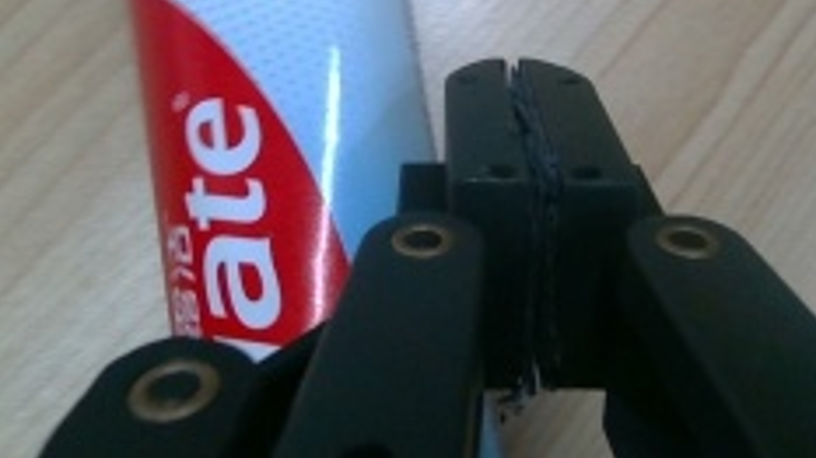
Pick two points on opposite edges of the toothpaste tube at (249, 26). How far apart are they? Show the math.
True span ≈ 3.9 cm
Edge pixels: (136, 43), (403, 5)
Span in pixels = √((403 - 136)² + (43 - 5)²) = 270 px
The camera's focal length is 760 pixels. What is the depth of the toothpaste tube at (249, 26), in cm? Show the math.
Distance = focal length × true span / span in pixels = 760 × 3.9 / 270 = 11.0 cm
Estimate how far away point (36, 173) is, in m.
0.124
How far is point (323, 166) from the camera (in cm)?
10.1
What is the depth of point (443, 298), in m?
0.068
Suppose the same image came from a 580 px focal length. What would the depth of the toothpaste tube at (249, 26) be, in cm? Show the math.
Distance = focal length × true span / span in pixels = 580 × 3.9 / 270 = 8.4 cm
